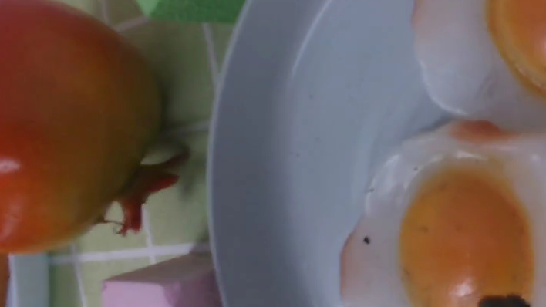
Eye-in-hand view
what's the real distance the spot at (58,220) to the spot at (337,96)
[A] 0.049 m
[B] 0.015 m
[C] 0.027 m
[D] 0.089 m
[D] 0.089 m

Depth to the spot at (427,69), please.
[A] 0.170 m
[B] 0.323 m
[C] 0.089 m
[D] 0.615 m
[A] 0.170 m

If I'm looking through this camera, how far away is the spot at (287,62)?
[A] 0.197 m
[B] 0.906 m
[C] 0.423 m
[A] 0.197 m

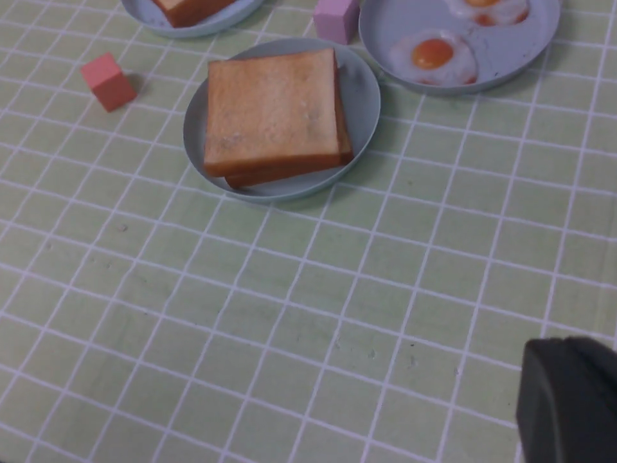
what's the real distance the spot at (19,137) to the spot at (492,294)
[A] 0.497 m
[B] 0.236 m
[A] 0.497 m

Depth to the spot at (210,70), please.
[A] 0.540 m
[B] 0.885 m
[A] 0.540 m

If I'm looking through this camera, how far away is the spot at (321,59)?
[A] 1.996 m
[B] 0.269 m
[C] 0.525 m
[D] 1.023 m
[C] 0.525 m

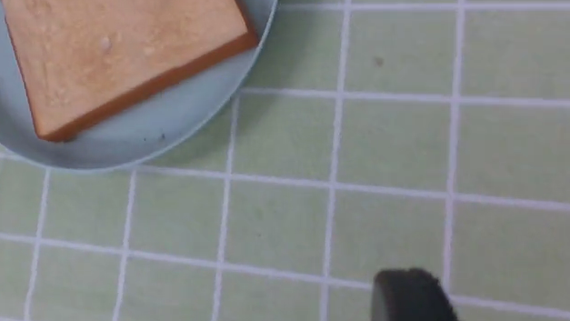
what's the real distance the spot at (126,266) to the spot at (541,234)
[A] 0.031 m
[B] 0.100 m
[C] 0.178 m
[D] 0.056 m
[C] 0.178 m

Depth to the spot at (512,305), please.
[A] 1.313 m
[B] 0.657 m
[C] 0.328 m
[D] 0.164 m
[C] 0.328 m

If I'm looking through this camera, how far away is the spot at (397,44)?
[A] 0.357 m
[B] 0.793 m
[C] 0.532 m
[A] 0.357 m

